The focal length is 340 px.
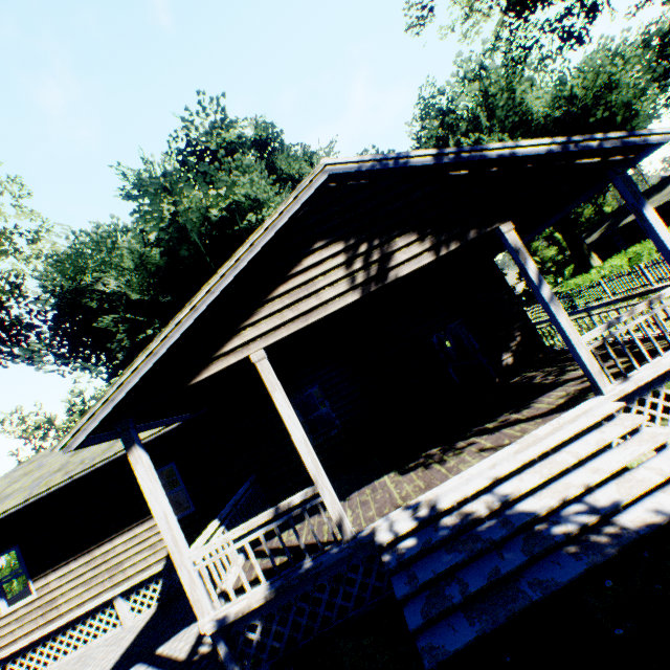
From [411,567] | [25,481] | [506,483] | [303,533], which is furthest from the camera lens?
[25,481]

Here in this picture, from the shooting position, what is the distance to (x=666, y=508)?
4086 millimetres

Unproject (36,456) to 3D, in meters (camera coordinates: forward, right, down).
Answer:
(14.65, -13.07, 5.33)

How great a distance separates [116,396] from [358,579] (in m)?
4.75

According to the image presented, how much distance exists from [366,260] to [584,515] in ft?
15.9

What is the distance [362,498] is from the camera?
6.99 metres

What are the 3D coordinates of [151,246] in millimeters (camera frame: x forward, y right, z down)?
(20266, -11114, -5351)

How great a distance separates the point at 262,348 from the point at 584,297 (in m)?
22.4

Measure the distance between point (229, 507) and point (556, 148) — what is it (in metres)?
9.63

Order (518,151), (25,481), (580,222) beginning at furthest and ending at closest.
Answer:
(580,222) > (25,481) > (518,151)

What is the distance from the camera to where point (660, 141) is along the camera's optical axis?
19.0ft

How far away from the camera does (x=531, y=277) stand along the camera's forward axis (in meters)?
5.98

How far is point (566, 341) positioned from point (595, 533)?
3025 millimetres

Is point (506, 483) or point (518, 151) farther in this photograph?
point (518, 151)

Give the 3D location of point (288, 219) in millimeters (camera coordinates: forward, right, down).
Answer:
(5551, -772, -1917)

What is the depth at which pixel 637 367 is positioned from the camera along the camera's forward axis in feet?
19.2

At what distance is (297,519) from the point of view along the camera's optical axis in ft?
25.5

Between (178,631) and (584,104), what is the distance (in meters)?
38.1

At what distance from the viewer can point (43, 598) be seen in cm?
970

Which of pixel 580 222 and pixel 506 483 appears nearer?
pixel 506 483

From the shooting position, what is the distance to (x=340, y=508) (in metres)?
5.41

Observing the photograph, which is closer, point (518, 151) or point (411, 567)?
point (411, 567)

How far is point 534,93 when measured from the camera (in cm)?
2920
